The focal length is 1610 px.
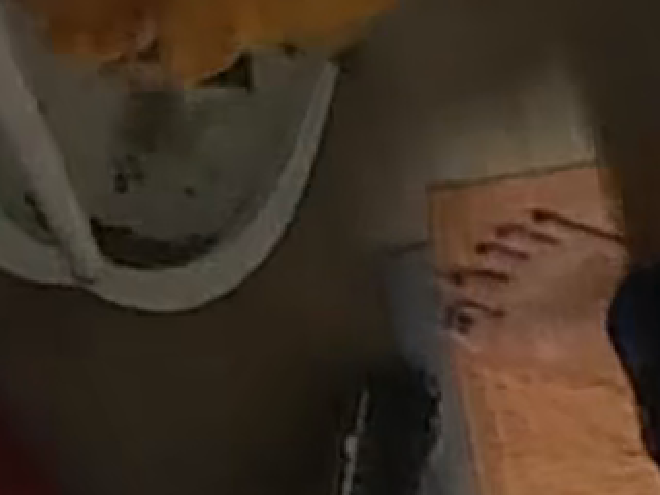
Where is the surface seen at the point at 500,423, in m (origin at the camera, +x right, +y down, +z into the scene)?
(0.118, 0.123, 1.154)

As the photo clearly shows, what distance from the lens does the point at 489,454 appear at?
1154mm

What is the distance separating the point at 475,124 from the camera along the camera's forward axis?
3.870 feet

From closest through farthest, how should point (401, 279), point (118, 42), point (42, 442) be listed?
point (118, 42), point (42, 442), point (401, 279)

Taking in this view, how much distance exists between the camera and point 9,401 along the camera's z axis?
1076 millimetres

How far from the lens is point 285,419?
116.0 cm

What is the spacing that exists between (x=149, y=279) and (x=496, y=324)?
247 mm

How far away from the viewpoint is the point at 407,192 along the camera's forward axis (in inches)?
46.75

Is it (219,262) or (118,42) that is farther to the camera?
(219,262)

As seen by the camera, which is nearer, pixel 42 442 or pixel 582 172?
pixel 42 442

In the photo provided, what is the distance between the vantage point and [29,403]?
1085mm

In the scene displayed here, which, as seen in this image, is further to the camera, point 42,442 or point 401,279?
point 401,279

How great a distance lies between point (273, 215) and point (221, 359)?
115 millimetres

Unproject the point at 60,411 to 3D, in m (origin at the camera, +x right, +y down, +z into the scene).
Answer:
(-0.183, 0.112, 1.094)

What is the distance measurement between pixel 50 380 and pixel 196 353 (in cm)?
11.0

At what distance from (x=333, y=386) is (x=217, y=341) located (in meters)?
0.090

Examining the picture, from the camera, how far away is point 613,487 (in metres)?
1.160

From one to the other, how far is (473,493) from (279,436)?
141 millimetres

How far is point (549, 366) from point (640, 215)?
5.83 inches

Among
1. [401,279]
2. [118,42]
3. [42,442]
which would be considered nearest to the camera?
[118,42]

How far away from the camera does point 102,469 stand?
3.585ft

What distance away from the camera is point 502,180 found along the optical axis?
118.8 centimetres

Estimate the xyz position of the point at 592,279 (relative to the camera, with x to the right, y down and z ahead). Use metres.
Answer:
(0.180, 0.021, 1.130)
